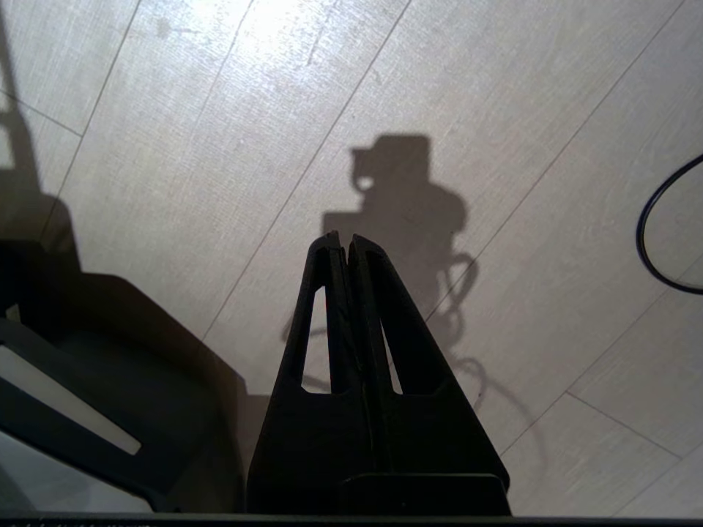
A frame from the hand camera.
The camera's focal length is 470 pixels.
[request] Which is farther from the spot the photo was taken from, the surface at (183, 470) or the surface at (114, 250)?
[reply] The surface at (114, 250).
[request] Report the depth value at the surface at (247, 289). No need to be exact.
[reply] 504 mm.
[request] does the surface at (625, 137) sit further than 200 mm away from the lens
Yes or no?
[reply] Yes.
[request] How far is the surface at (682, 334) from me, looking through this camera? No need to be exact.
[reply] 571 mm.
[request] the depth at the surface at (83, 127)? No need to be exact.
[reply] 427 mm.
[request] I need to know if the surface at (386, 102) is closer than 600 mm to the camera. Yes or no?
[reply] Yes.
